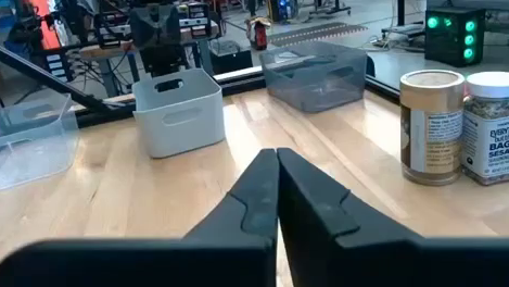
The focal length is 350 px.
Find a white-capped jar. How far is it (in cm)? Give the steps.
Location: (494, 105)
Endpoints: (492, 183), (496, 72)
Apparent size = √((496 − 492)² + (183 − 72)²) = 111 px
Actual size ≈ 11.1 cm
Distance from the camera = focal length × actual size ÷ apparent size = 350 × 11.1 ÷ 111 = 35.0 cm
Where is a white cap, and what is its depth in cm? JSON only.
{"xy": [492, 84], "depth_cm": 32.5}
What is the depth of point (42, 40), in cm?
225.9
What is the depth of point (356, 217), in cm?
6.4
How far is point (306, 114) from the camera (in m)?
0.583
